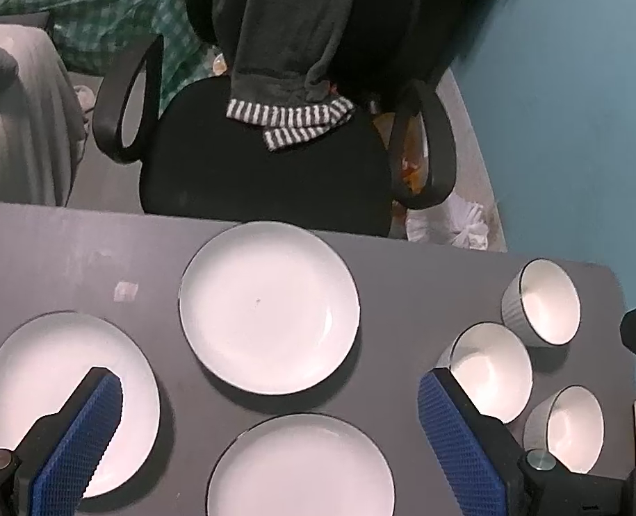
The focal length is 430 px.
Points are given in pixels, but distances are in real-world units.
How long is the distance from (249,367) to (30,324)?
0.215m

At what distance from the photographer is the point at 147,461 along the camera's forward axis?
340 millimetres

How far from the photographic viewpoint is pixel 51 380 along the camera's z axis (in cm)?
33.5

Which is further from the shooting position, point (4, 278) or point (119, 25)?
point (119, 25)

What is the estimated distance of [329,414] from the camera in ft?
1.325

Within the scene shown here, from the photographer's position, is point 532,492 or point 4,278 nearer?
point 532,492

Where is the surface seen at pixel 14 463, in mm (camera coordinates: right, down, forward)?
(-60, 42, 63)

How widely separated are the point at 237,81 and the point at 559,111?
671 mm

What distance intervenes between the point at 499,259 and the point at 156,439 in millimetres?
465

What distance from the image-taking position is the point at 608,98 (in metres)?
0.603

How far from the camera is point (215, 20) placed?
0.715 m

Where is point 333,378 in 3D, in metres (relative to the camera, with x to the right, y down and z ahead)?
(0.017, 0.122, 0.420)

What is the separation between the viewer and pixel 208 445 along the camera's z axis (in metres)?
0.362

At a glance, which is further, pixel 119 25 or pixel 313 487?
pixel 119 25

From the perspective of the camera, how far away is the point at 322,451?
1.212 feet

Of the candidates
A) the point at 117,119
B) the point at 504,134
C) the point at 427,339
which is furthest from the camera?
the point at 504,134

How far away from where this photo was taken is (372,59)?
2.631 feet

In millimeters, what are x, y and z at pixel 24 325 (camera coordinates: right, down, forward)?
(-270, 64, 325)

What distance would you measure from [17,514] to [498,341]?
18.48 inches

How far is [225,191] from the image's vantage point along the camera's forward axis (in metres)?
0.734

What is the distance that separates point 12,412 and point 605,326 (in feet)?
2.529

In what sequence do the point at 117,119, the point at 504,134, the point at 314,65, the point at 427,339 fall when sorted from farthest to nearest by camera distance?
the point at 504,134 → the point at 314,65 → the point at 117,119 → the point at 427,339

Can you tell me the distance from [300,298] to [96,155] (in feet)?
3.609
